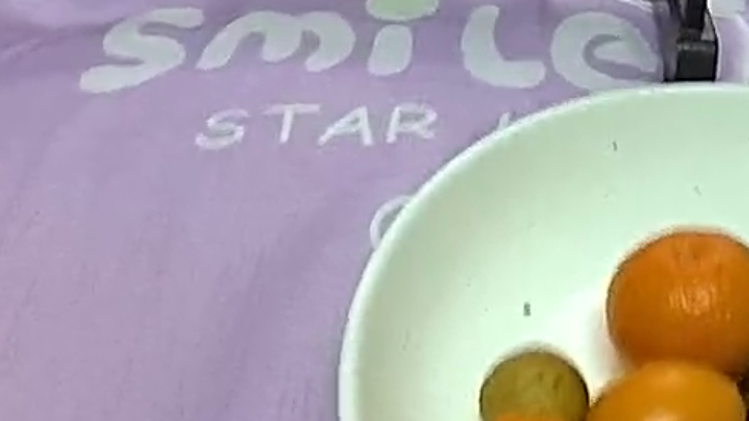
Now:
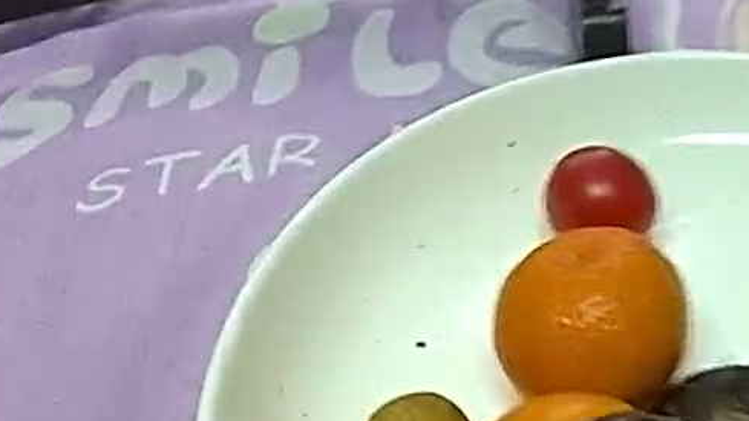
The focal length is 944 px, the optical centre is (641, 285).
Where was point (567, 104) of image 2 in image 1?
[667, 119]
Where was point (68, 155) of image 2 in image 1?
[181, 91]
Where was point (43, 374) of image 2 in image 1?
[157, 290]
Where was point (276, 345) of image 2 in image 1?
[408, 292]
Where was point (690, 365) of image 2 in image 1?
out of view
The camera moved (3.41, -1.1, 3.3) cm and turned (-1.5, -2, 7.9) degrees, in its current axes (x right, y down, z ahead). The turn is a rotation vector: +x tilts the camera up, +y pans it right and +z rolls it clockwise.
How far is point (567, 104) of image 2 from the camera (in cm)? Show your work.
In image 1: (667, 119)
Lens distortion: small
With the camera's turn undone = (667, 119) rotated by (1.5, 2, -7.9) degrees = (675, 89)
Shift in x = 675 - 567 = 108 px
Pixels from centre = 675 - 641 = 34 px
Depth = (focal length * move right - pixels from centre * move ahead) / shift = (944 * 3.41 - 34 * 3.3) / 108 = (3219.04 - 112.2) / 108 = 3106.84 / 108 = 28.8 cm
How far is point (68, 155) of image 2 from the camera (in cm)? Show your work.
In image 1: (181, 91)
Lens distortion: too large to triangulate
Depth by eye: about 28.9 cm
